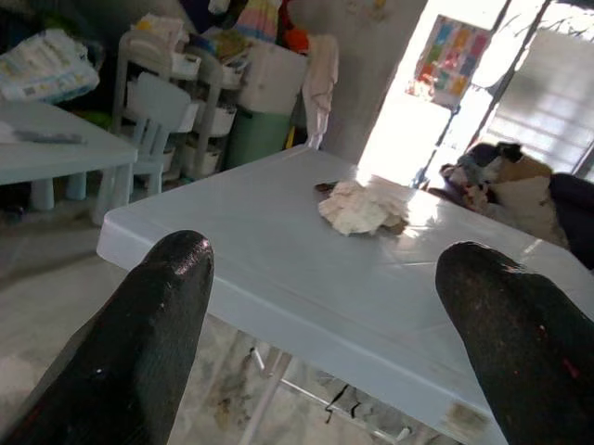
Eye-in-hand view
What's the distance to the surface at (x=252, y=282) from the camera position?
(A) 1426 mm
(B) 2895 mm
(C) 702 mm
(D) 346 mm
(D)
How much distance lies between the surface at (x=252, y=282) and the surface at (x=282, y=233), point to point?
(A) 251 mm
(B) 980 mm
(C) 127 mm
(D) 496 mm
(C)
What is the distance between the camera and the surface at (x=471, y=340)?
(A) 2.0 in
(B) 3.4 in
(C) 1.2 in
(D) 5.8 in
(B)
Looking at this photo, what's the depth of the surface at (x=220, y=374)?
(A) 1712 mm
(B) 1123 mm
(B)
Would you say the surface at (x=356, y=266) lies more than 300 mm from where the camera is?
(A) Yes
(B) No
(A)
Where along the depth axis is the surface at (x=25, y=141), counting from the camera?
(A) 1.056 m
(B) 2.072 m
(A)
